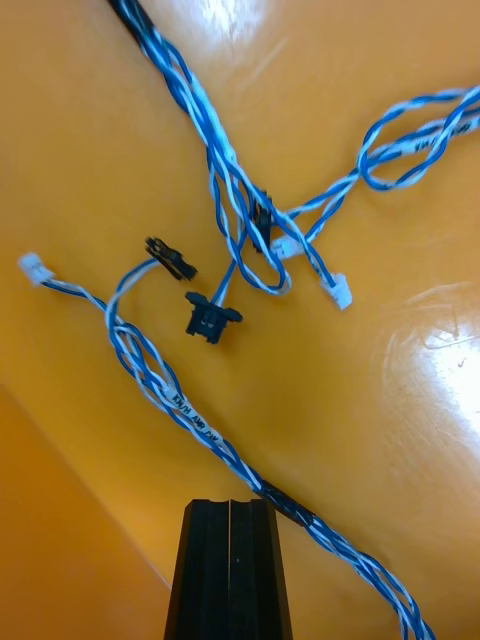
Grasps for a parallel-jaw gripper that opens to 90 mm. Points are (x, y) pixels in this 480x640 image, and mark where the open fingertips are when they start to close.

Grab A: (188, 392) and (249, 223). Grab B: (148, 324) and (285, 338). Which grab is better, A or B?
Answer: B

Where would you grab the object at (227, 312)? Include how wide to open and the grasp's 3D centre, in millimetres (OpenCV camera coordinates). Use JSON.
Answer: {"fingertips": [[155, 270], [271, 349]], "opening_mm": 38, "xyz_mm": [-5, -3, 107]}

